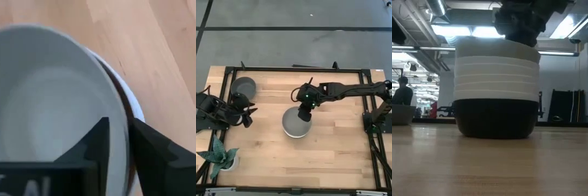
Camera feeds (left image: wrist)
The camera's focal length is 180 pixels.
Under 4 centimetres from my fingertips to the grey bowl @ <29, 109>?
no
